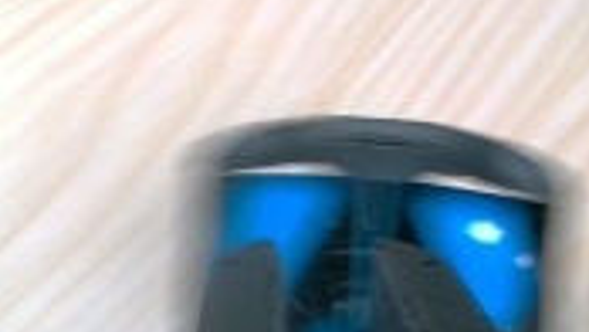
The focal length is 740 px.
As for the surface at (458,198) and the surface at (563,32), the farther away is the surface at (563,32).
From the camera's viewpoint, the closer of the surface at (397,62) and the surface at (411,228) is the surface at (411,228).
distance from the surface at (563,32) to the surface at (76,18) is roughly 0.152 m
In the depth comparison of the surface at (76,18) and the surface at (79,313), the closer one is the surface at (79,313).
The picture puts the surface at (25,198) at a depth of 0.176 m.
